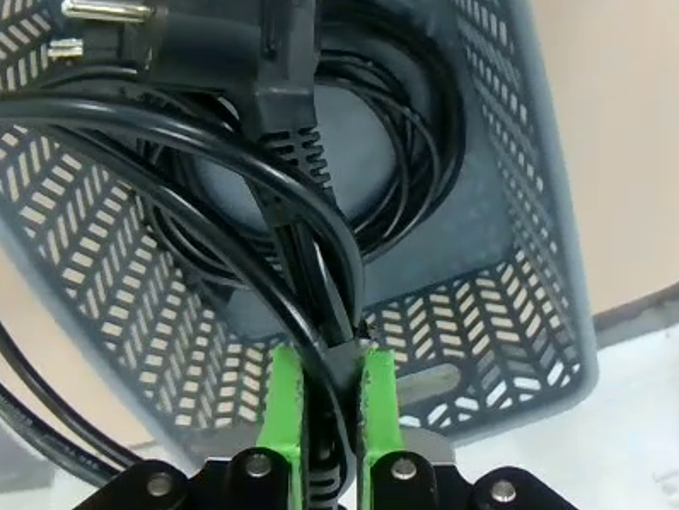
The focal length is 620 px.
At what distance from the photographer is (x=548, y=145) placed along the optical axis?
223mm

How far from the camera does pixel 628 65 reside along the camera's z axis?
0.326m

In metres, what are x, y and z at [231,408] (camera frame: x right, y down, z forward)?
(-0.069, 0.096, 0.378)

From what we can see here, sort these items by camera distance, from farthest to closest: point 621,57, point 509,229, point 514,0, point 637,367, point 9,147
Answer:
point 637,367
point 509,229
point 621,57
point 9,147
point 514,0

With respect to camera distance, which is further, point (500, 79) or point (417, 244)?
point (417, 244)

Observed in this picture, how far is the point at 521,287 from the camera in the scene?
37.3 centimetres

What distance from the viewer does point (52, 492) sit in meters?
1.868

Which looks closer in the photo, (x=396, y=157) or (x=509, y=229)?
(x=396, y=157)

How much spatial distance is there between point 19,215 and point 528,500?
23.3cm

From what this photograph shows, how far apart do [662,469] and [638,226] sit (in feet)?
3.673

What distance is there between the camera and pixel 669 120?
0.346 meters

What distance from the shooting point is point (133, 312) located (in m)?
0.313

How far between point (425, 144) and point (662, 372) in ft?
4.595

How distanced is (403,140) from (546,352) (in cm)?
14.3

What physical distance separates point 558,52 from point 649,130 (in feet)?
0.277

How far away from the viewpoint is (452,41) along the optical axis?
12.40 inches

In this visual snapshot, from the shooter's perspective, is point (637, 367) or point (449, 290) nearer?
point (449, 290)

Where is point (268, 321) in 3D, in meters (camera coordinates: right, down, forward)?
(-0.048, 0.045, 0.418)

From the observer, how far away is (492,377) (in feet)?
1.097

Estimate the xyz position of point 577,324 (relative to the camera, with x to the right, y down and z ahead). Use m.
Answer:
(0.113, 0.034, 0.280)

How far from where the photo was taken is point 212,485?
0.330ft

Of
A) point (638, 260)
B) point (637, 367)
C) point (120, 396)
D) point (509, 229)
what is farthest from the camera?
point (637, 367)

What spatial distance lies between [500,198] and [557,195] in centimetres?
13.7
